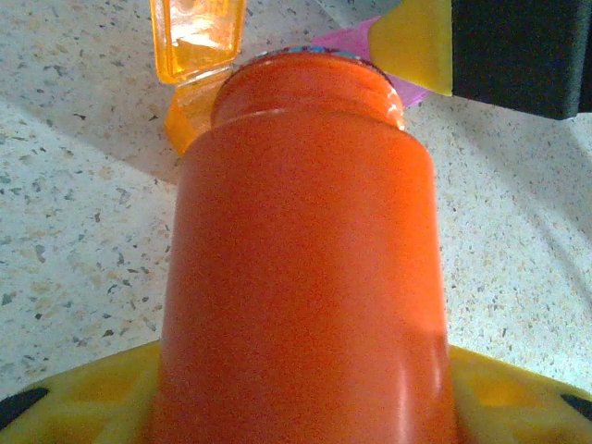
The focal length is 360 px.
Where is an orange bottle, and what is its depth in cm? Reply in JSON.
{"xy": [305, 328], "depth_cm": 4.8}
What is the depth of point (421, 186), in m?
0.06
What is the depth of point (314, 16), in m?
0.17
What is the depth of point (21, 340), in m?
0.09
